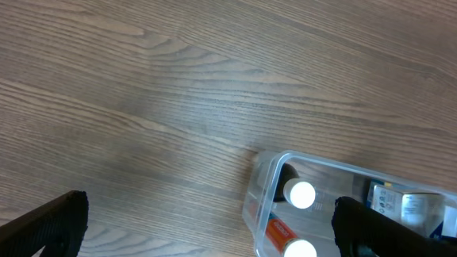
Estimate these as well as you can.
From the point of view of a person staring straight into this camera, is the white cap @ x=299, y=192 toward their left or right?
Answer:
left
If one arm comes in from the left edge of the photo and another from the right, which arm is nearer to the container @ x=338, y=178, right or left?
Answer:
right
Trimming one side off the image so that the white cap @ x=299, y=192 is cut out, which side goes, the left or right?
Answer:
right
